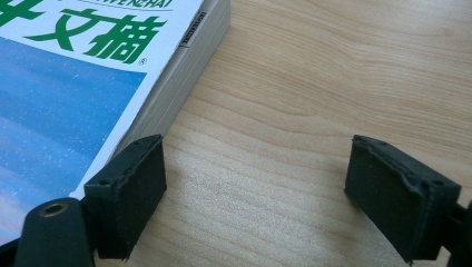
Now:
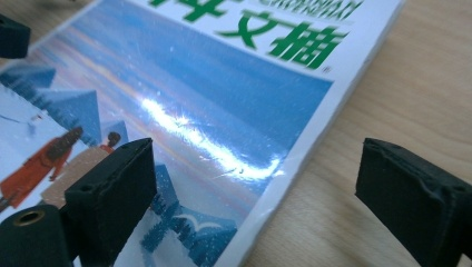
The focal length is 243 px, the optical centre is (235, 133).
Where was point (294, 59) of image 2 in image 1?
[112, 56]
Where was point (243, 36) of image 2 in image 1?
[59, 37]
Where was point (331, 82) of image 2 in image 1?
[144, 75]
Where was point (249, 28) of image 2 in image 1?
[68, 28]
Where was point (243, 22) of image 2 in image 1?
[61, 23]
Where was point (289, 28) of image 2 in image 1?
[112, 23]
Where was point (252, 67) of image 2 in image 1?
[64, 71]
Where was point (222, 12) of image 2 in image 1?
[37, 14]
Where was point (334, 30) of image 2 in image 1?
[154, 20]
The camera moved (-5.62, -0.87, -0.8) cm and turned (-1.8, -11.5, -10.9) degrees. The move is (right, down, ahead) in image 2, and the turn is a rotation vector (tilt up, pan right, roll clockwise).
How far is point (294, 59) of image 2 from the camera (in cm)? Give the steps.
Match in image 1: (112, 56)
Lens distortion: small
With the camera's turn undone = (112, 56) rotated by (1.8, 11.5, 10.9) degrees = (183, 37)
Parallax in x = 183 − 294 = -111 px
Pixels from centre = 183 − 235 = -52 px
Depth = (focal length × move right − pixels from centre × move ahead) ÷ parallax = (243 × (-5.62) − (-52) × (-0.8)) ÷ (-111) = (-1365.66 − 41.6) ÷ (-111) = -1407.26 ÷ (-111) = 12.7 cm
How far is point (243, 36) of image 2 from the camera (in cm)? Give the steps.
Match in image 1: (59, 37)
Lens distortion: small
With the camera's turn undone = (59, 37) rotated by (1.8, 11.5, 10.9) degrees = (142, 14)
Parallax in x = 142 − 243 = -101 px
Pixels from centre = 142 − 235 = -93 px
Depth = (focal length × move right − pixels from centre × move ahead) ÷ parallax = (243 × (-5.62) − (-93) × (-0.8)) ÷ (-101) = (-1365.66 − 74.4) ÷ (-101) = -1440.06 ÷ (-101) = 14.3 cm
